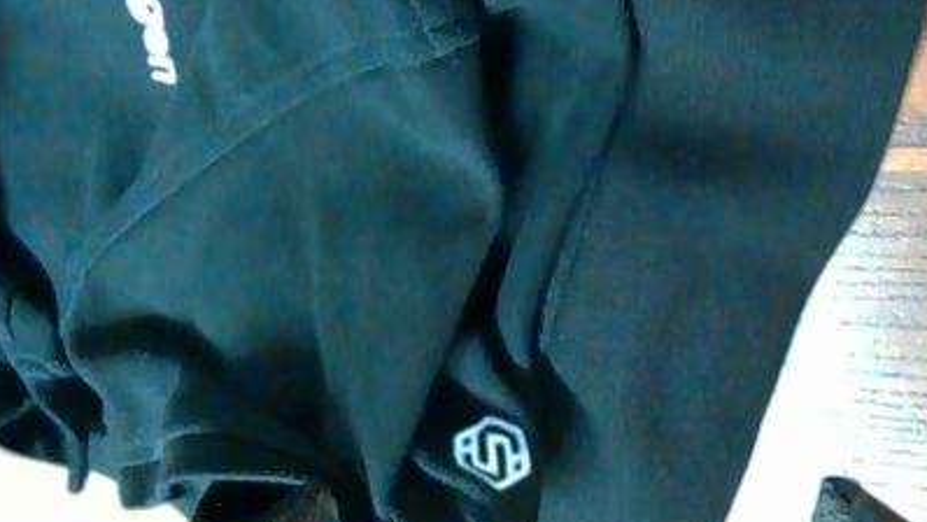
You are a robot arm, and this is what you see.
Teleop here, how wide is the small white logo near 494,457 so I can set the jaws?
1.6 cm
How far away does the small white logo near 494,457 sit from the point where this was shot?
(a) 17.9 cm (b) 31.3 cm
(a)
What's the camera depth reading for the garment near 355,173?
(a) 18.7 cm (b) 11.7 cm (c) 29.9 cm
(a)
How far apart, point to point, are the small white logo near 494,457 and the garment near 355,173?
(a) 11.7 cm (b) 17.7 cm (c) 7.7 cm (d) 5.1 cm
(c)
